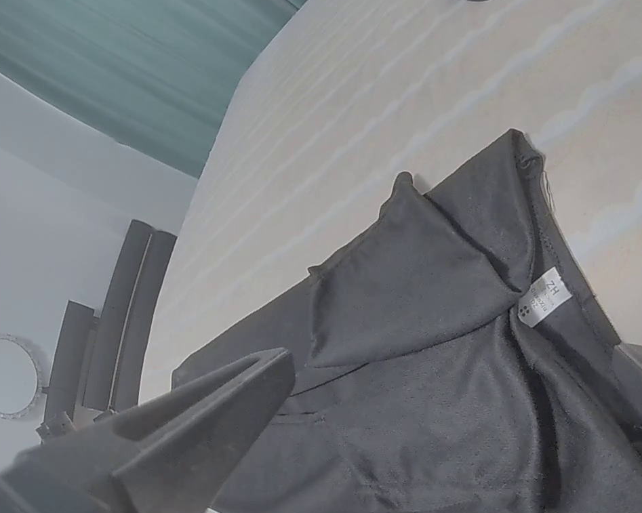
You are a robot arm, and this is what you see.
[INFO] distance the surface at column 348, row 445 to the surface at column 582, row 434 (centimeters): 15.4
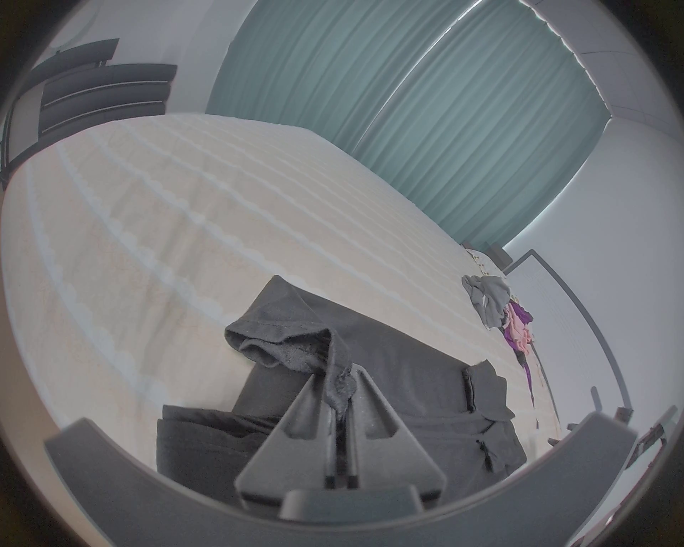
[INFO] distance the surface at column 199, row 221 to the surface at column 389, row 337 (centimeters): 25.1
